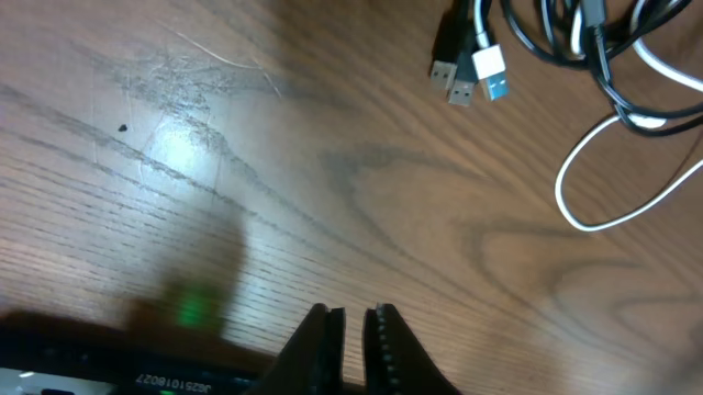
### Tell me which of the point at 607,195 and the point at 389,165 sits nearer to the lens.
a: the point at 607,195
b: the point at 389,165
b

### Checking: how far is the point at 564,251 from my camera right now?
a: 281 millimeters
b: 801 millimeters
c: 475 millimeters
a

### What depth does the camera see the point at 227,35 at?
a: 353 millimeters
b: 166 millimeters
b

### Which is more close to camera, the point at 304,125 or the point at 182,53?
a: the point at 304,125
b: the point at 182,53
b

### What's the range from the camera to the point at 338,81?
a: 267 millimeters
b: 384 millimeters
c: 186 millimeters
c

